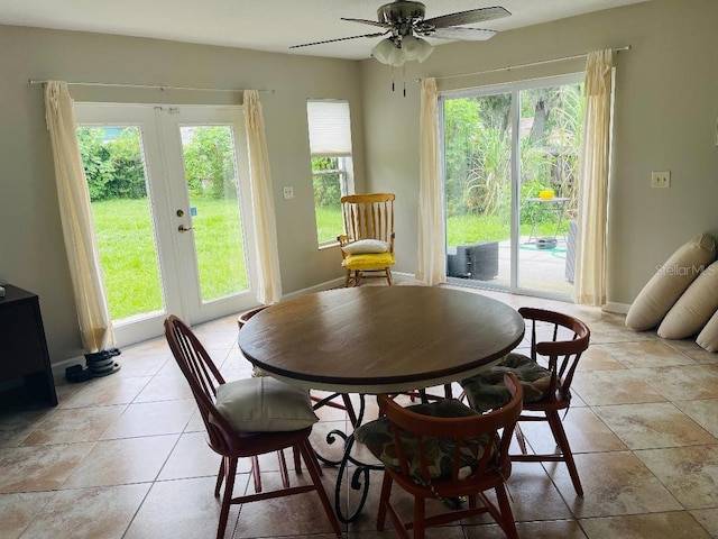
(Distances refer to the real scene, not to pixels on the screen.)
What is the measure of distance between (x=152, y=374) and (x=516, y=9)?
151 inches

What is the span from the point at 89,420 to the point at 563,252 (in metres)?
4.19

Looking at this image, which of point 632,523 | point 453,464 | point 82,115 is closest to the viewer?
point 453,464

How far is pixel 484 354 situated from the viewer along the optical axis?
6.05 feet

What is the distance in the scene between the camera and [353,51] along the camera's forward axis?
5.14 m

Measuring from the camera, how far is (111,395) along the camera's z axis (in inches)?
136

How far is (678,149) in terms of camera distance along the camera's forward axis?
392cm

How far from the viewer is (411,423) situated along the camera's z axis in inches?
60.1

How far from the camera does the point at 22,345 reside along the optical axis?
3176 mm

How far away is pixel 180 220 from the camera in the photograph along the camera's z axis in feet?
14.8

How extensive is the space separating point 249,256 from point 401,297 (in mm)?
2743

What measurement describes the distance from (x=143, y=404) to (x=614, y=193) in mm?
3967

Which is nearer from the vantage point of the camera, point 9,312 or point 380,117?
point 9,312

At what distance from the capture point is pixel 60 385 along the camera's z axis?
12.0ft

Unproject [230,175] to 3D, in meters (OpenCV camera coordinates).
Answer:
(-1.21, -0.89, 4.84)

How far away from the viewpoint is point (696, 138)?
3826 millimetres

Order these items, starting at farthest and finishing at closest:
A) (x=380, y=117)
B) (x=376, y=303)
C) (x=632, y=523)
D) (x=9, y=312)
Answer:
(x=380, y=117), (x=9, y=312), (x=376, y=303), (x=632, y=523)

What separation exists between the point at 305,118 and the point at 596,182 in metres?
2.85

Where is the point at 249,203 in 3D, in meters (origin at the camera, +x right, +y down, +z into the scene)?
(-1.06, -0.64, 4.97)

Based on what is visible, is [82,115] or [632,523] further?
[82,115]

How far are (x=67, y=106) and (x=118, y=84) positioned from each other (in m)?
0.47

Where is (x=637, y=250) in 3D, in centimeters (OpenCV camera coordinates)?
(233, -15, 427)
